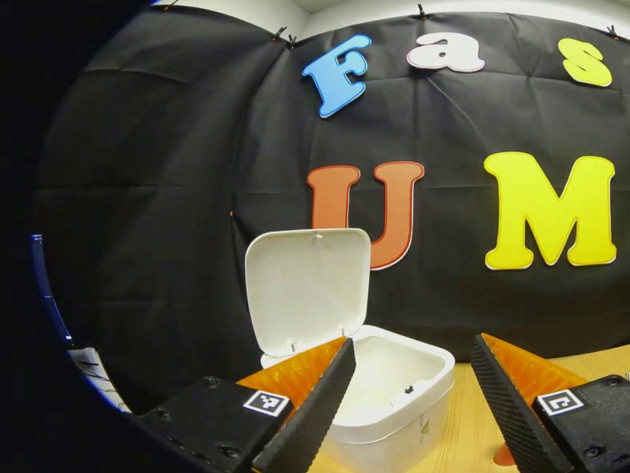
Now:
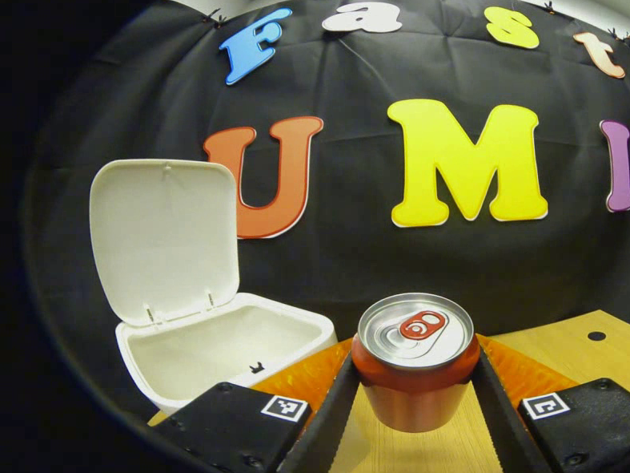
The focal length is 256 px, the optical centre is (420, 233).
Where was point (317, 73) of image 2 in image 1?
[412, 115]
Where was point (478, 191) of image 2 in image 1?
[559, 239]
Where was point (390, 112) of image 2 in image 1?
[486, 165]
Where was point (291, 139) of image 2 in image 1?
[395, 183]
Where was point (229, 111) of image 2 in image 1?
[327, 145]
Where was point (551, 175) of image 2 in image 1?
[622, 221]
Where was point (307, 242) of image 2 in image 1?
[411, 276]
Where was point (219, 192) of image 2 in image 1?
[357, 251]
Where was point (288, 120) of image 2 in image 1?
[391, 164]
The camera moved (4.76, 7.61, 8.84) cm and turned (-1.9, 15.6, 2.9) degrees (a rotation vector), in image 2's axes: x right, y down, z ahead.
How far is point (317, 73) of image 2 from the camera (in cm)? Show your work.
Same point in image 1: (412, 115)
Lens distortion: too large to triangulate
Depth ~ 45.3 cm
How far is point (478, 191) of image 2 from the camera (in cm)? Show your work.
Same point in image 1: (559, 239)
Lens distortion: too large to triangulate
Depth ~ 48.6 cm
